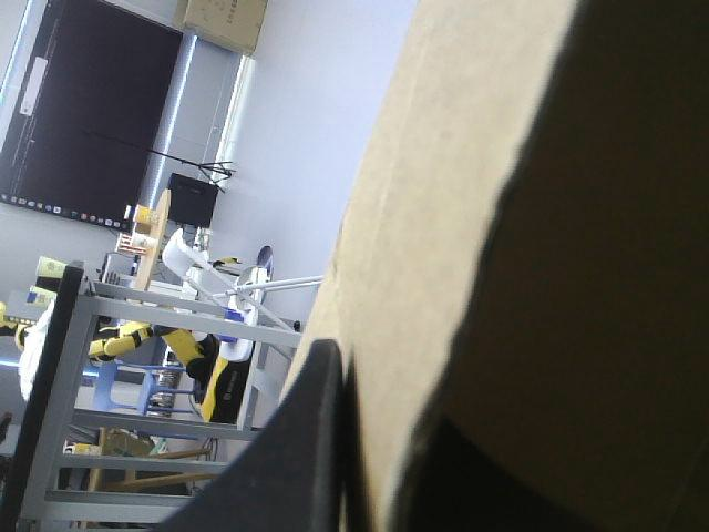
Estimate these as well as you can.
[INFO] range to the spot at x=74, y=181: 441.6 centimeters.
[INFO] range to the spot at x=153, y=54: 463.6 centimeters.
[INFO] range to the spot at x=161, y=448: 359.4 centimeters.
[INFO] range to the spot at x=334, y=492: 6.8 centimeters.
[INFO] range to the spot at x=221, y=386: 310.5 centimeters.
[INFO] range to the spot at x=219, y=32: 471.6 centimeters.
